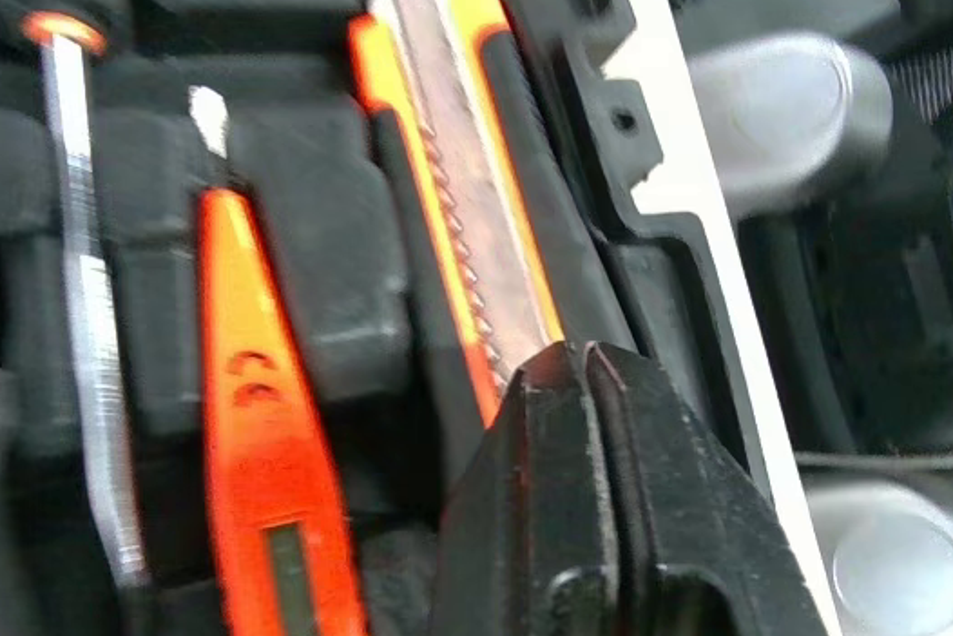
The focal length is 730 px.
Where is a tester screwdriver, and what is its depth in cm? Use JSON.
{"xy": [269, 493], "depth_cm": 10.1}
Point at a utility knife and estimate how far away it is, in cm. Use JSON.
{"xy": [462, 203], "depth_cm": 12.7}
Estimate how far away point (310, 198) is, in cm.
11.4
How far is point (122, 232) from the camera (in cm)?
10.3
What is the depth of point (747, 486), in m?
0.069
